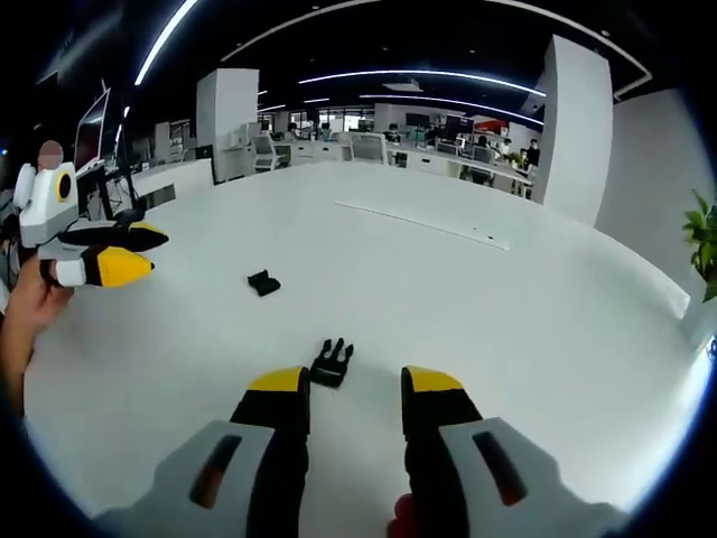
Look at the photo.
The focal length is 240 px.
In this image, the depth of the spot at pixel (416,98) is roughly 453.1 centimeters.
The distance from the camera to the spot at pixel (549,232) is 38.8 centimeters.
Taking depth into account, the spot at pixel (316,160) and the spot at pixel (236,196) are 252.2 centimeters apart.
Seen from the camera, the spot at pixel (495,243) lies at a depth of 30.2 centimeters.
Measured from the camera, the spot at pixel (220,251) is 24.8 centimeters away.
